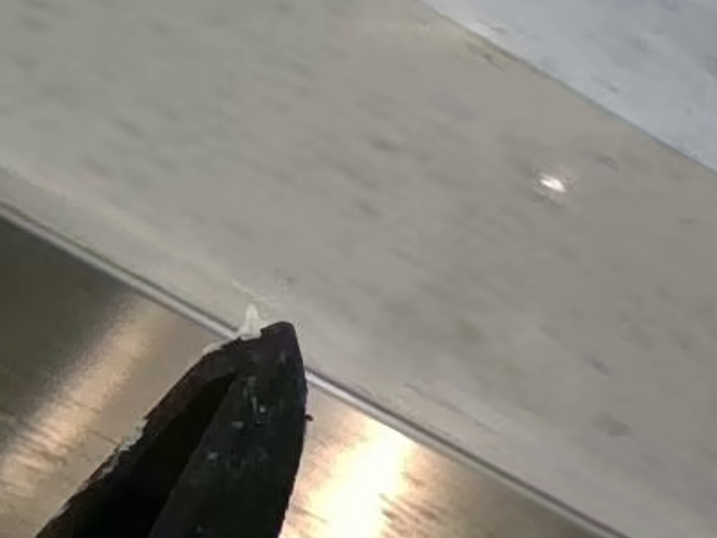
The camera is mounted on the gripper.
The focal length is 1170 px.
- Is point (181, 155) at less than 0.5 metres from the camera?
- yes
- How far does point (588, 153) sit from point (542, 312), in m? No need to be exact.
- 0.04 metres
- What's the distance from my viewpoint to point (395, 332), in m? No need to be exact.
- 0.21 metres
